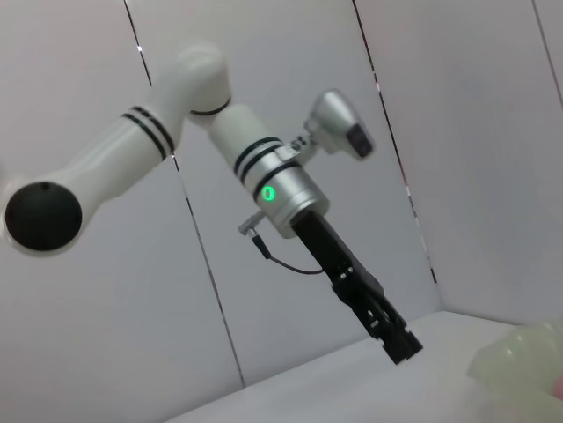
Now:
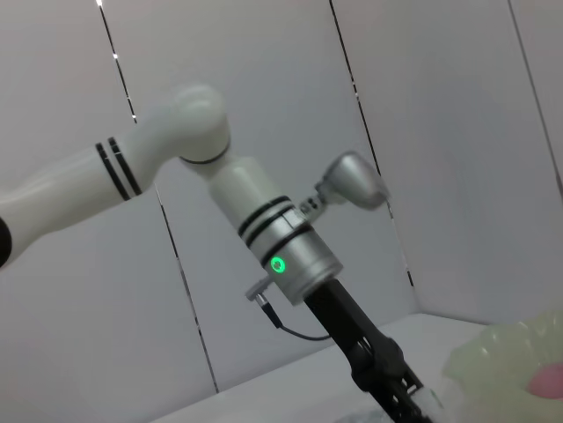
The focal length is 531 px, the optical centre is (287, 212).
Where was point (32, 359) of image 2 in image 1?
[68, 354]
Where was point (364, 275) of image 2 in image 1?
[388, 273]
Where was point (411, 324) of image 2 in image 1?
[434, 322]
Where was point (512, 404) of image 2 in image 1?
[536, 405]
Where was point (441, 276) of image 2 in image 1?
[465, 274]
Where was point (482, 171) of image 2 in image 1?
[507, 172]
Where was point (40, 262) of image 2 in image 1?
[74, 261]
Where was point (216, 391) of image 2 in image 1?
[243, 386]
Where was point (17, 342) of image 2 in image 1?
[53, 338]
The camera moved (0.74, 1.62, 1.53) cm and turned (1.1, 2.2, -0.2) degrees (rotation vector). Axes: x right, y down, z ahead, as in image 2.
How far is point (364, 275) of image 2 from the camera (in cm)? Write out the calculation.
In image 1: (388, 273)
Lens distortion: small
Without the rotation = (388, 273) rotated by (-1.1, -2.2, 0.2) degrees = (367, 283)
Shift in y = 283 - 275 = 8 px, too small to triangulate
Depth: about 100.4 cm
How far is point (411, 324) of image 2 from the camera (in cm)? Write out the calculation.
In image 1: (434, 322)
Lens distortion: small
Without the rotation = (434, 322) rotated by (-1.1, -2.2, 0.2) degrees = (412, 332)
Shift in y = 332 - 324 = 8 px, too small to triangulate
Depth: about 96.3 cm
